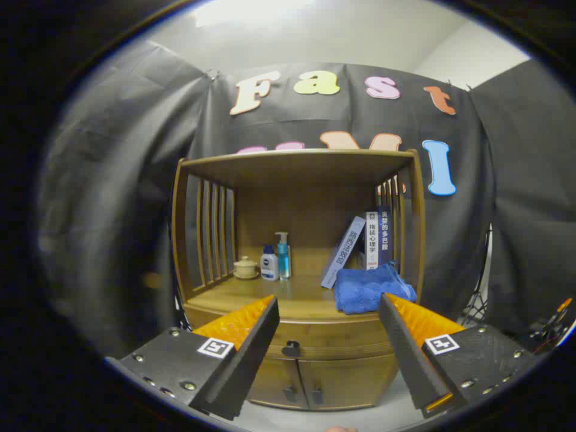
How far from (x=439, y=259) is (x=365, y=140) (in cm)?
69.2

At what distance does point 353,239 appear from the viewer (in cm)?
52.1

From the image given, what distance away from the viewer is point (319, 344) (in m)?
0.32

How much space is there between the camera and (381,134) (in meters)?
0.71

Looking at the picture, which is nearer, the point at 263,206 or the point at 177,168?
the point at 177,168

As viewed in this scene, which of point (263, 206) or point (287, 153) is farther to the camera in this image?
point (263, 206)

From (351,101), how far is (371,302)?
918 millimetres

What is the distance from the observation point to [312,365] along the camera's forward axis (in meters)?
0.32

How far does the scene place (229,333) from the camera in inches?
3.33

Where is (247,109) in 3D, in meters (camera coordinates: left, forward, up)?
(0.228, 0.825, 0.593)

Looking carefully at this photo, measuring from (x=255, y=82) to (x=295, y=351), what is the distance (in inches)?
49.66

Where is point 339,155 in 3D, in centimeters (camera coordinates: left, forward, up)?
(-10.0, 37.9, 14.4)

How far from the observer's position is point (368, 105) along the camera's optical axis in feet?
2.38

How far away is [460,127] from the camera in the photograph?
63.7cm

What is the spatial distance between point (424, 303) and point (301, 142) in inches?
39.96

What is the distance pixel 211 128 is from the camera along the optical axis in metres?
0.84

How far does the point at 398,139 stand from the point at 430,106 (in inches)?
14.46

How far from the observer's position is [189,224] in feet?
2.65

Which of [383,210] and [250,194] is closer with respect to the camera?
[383,210]

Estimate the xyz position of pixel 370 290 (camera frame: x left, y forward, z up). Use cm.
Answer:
(-15.6, 33.6, -17.0)

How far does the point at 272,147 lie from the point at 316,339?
2.585 ft
